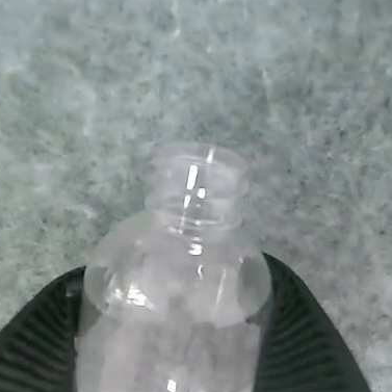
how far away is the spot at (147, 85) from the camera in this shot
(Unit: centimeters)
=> 12.1 centimeters.
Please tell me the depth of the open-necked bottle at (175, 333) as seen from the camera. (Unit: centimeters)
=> 11.6 centimeters.
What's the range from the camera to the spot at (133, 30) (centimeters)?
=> 11.6 centimeters.
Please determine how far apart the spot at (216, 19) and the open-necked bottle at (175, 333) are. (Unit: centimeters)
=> 7.9 centimeters.
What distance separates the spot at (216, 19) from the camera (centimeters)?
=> 11.7 centimeters.
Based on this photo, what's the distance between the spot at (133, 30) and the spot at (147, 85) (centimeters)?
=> 1.4 centimeters.
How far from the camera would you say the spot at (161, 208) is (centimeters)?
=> 11.9 centimeters.
